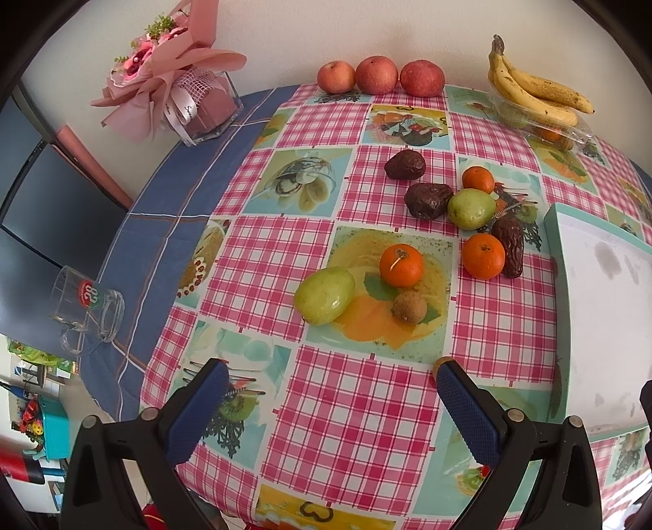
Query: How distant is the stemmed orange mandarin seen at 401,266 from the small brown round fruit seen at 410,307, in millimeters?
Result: 30 mm
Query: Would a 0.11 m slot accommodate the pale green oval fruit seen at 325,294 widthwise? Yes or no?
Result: yes
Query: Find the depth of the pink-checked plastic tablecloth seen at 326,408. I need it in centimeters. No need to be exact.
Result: 17 cm
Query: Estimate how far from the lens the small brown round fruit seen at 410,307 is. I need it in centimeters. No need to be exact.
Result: 17 cm
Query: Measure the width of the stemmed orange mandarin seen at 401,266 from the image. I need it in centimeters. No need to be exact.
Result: 3 cm
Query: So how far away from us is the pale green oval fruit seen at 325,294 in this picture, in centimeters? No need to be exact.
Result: 18 cm
